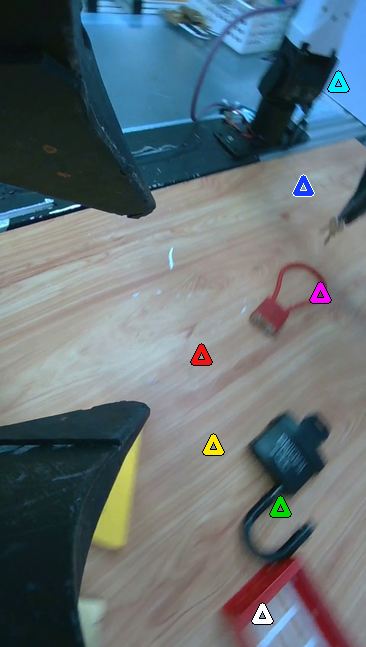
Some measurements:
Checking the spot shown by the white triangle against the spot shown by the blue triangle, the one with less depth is the spot shown by the white triangle.
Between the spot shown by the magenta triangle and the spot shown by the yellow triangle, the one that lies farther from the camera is the spot shown by the magenta triangle.
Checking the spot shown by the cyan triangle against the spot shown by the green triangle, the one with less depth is the spot shown by the green triangle.
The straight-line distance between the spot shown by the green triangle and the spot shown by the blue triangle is 0.485 m.
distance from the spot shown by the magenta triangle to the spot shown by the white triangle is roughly 0.337 m
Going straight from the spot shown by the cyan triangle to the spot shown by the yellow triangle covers 0.849 m.
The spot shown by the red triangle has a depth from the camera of 0.341 m.
